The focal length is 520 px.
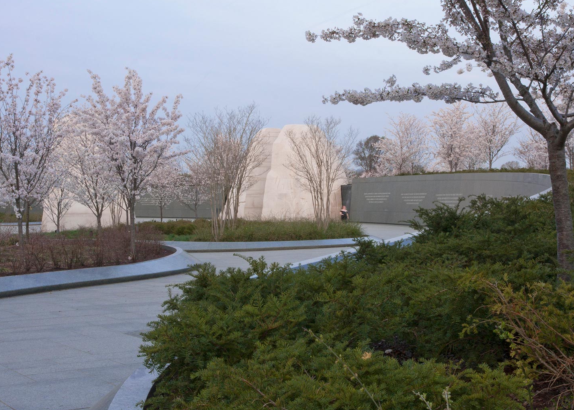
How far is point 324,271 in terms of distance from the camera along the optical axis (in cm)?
428

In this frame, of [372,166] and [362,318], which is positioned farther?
[372,166]

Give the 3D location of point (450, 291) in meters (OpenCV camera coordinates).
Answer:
(1.05, 0.55, 3.34)

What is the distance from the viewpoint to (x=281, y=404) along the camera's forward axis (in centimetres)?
213

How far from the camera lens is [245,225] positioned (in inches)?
796

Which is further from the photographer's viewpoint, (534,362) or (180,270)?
(180,270)

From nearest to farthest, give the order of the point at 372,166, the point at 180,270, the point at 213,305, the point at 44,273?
the point at 213,305 → the point at 44,273 → the point at 180,270 → the point at 372,166

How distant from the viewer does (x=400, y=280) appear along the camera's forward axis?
398cm

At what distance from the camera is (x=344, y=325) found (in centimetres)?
322

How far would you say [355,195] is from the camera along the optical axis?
30.4m

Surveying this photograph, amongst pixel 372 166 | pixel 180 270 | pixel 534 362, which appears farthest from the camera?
pixel 372 166

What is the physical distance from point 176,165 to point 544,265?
25521 millimetres

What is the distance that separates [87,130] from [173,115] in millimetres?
2297

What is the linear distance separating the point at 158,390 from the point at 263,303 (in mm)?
1094

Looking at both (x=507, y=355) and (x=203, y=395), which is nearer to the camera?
(x=203, y=395)

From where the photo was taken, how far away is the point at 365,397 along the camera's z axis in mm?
2028

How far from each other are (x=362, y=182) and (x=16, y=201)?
20052 mm

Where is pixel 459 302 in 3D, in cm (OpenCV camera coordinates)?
(108, 61, 327)

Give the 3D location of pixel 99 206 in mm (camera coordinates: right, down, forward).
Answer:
(-8182, 51, 22411)

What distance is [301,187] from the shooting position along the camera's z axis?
1169 inches

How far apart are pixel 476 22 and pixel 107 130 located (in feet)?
32.4

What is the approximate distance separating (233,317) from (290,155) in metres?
27.5

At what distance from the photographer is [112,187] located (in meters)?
19.3
